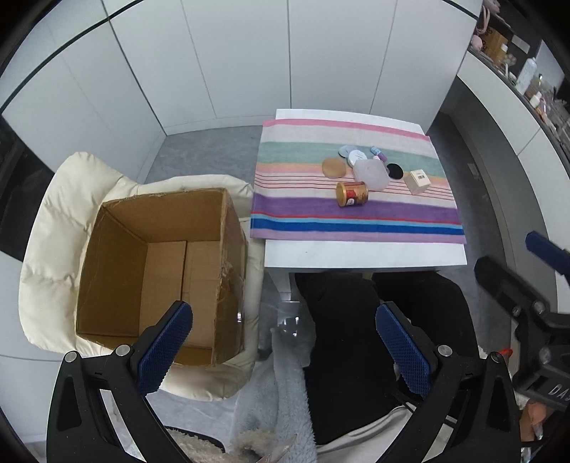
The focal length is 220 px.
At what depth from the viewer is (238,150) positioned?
3.884ft

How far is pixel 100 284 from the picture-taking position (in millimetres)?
339

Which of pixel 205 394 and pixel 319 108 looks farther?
pixel 319 108

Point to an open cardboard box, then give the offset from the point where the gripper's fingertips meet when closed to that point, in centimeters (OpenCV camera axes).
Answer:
[160,271], offset (-32.1, 4.3, 37.6)

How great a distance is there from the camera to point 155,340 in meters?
0.07

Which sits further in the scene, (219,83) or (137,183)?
(219,83)

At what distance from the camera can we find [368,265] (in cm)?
46.5

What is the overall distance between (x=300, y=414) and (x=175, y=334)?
0.960ft

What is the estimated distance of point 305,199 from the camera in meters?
0.53

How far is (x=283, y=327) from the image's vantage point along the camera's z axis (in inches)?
34.97

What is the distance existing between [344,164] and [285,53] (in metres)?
0.75

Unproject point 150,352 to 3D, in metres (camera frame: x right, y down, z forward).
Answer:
(-0.052, 0.043, 0.065)

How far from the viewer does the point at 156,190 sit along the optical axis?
1.567 ft

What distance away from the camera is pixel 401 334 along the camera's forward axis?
0.264ft

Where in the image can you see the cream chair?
(53, 228)

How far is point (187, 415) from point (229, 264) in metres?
0.91

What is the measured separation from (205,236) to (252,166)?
748 millimetres

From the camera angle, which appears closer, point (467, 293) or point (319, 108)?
point (467, 293)

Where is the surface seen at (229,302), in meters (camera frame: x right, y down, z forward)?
(-0.085, 0.096, 0.329)
